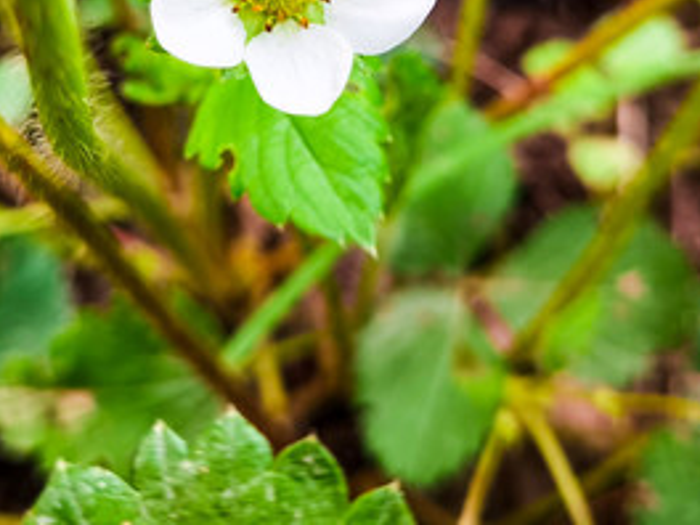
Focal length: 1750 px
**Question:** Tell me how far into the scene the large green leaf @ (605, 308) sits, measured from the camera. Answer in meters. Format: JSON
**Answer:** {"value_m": 0.23}

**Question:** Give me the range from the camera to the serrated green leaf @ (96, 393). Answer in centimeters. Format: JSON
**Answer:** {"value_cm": 21}

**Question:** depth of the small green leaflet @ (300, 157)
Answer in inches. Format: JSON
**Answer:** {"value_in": 6}

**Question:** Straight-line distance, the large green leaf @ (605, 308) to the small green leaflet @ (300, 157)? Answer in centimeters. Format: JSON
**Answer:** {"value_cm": 9}

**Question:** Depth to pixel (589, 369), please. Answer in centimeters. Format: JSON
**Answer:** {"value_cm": 23}

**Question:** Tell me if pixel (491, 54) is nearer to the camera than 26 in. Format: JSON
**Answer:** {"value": true}

